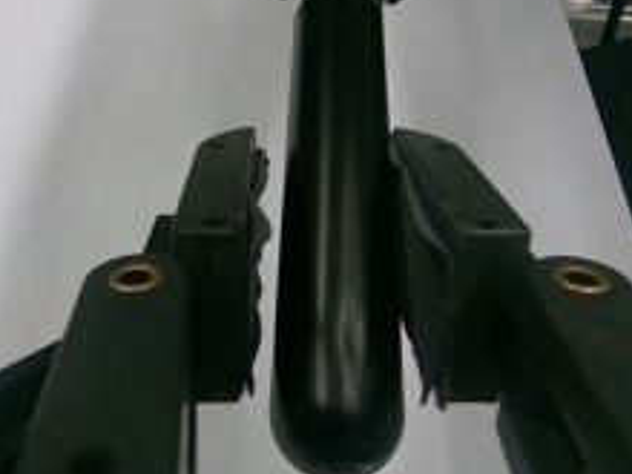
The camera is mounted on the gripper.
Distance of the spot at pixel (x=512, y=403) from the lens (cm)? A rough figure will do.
8
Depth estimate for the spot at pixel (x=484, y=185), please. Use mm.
88
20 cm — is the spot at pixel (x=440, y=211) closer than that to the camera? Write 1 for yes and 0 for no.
1
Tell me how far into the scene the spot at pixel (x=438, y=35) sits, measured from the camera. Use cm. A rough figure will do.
24
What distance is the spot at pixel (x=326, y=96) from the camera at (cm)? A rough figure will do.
10
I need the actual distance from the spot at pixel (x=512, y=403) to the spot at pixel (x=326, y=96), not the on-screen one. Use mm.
53
